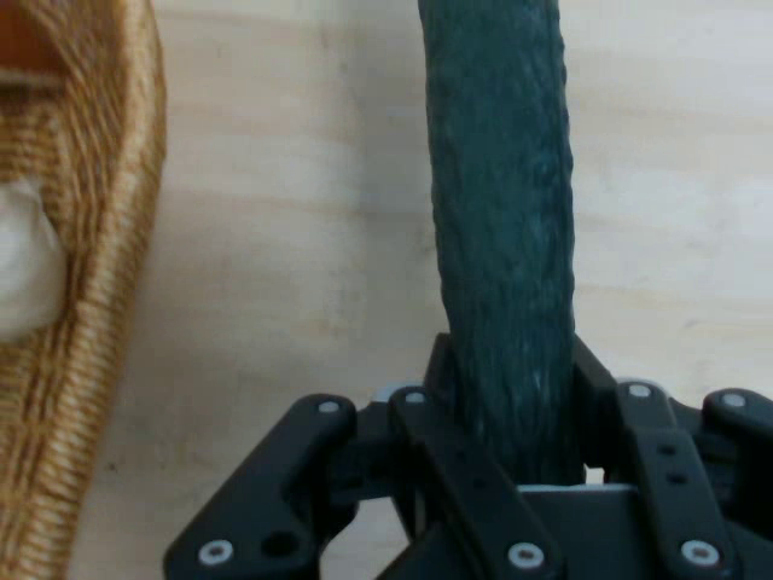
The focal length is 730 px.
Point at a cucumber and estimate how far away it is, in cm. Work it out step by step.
Location: (506, 241)
Edges: (436, 246), (573, 236)
Size in the image = sqrt((573 - 436)^2 + (246 - 236)^2) = 137 px
Actual size: about 3.2 cm
Distance = focal length * actual size / size in the image = 730 * 3.2 / 137 = 17.1 cm
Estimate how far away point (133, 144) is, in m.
0.187
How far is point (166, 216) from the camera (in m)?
0.267
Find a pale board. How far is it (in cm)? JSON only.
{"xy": [302, 302], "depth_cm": 26.3}
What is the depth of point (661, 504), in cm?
10.4
